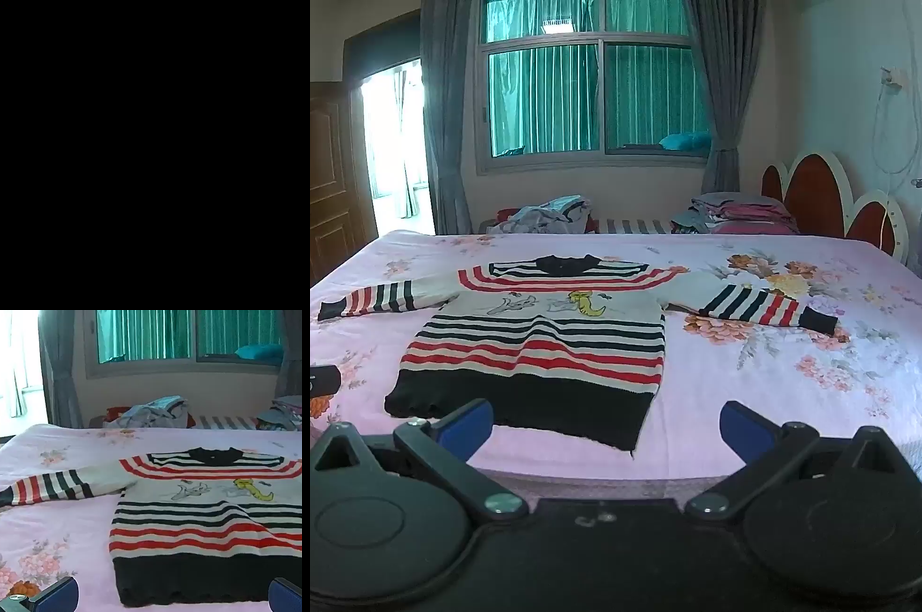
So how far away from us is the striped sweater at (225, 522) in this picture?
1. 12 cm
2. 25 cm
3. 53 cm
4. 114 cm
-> 3.
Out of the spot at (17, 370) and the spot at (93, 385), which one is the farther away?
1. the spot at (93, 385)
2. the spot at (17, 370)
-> 2.
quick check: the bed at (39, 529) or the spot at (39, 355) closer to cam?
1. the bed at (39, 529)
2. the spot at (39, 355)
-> 1.
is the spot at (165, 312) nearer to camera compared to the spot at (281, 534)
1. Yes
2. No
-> 2.
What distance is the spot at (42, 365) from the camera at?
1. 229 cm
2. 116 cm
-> 1.
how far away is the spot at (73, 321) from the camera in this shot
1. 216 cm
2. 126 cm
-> 1.
